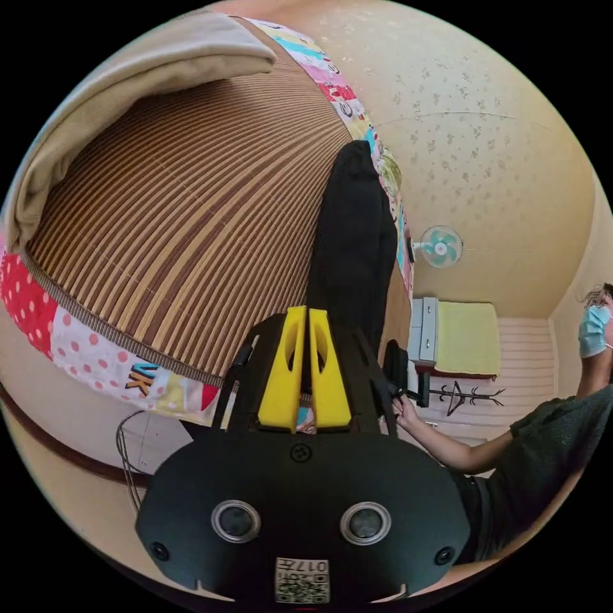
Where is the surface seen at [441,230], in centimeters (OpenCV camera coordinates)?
(110.8, -67.6, 117.3)

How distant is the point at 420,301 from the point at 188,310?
2816 mm

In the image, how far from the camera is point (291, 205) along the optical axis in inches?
12.42

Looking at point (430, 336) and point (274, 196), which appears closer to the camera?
point (274, 196)

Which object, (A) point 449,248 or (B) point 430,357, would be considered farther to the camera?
(B) point 430,357

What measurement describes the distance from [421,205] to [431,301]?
1488mm

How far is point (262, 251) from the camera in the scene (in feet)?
0.90

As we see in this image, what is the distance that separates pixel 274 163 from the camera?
276mm

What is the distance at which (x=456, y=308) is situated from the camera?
208.4 cm

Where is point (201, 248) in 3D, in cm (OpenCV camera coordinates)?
(-13.7, -8.1, 19.9)

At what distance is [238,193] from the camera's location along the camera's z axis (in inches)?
9.08

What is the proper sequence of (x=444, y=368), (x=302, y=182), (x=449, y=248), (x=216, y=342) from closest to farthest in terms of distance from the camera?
(x=216, y=342), (x=302, y=182), (x=449, y=248), (x=444, y=368)

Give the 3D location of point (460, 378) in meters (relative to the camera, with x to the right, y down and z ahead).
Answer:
(2.120, 0.923, 1.878)

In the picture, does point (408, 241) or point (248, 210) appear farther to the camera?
point (408, 241)

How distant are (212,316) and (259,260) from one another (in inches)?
4.36

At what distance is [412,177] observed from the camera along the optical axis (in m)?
1.07

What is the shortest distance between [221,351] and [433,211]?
1886mm

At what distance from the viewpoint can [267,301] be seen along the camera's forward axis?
0.28 meters

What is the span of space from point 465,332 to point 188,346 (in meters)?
2.86

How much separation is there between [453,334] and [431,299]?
0.60 meters

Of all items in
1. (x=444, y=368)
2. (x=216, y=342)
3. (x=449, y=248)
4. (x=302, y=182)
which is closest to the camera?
(x=216, y=342)

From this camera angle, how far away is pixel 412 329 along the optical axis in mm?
2230

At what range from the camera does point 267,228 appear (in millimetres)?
278
